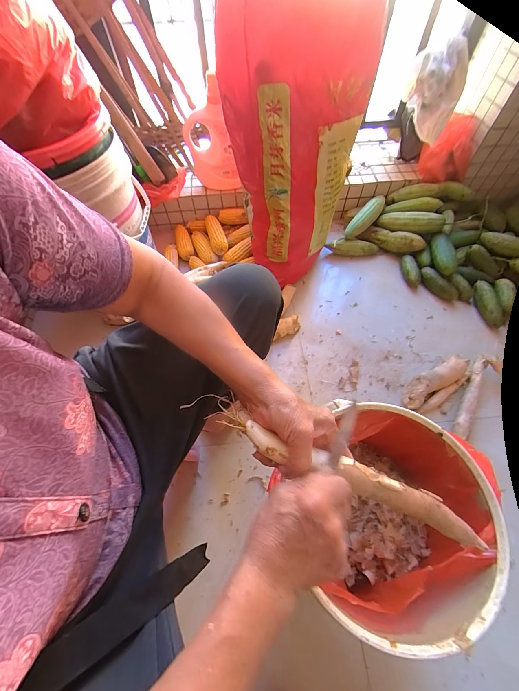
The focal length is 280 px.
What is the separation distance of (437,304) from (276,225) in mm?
580

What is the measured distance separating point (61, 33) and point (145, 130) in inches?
15.61

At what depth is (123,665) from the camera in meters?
0.247

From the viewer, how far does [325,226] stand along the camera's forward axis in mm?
795

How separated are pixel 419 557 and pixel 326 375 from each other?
0.422 m

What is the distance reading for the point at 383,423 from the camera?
16.58 inches

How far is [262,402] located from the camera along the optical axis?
301 mm

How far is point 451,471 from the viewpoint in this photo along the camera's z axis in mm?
400

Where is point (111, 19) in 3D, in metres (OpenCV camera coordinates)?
(-0.338, -0.743, 0.627)

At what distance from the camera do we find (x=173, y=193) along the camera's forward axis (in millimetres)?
879

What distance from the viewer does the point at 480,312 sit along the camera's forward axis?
846mm

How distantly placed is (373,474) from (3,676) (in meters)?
0.301

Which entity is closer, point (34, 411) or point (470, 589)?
point (34, 411)

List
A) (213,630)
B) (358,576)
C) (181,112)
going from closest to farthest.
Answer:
(213,630)
(358,576)
(181,112)

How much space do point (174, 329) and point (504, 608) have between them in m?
0.783

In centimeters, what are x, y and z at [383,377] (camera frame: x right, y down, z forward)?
(34.3, 8.9, 76.2)

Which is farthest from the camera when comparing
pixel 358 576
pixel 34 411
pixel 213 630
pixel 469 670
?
pixel 469 670

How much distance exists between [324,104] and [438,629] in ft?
2.961

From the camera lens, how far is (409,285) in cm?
92.1

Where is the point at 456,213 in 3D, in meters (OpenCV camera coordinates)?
(0.782, -0.525, 1.090)

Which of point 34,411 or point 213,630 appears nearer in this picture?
point 34,411

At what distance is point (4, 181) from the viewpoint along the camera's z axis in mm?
154

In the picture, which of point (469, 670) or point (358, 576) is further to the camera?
point (469, 670)
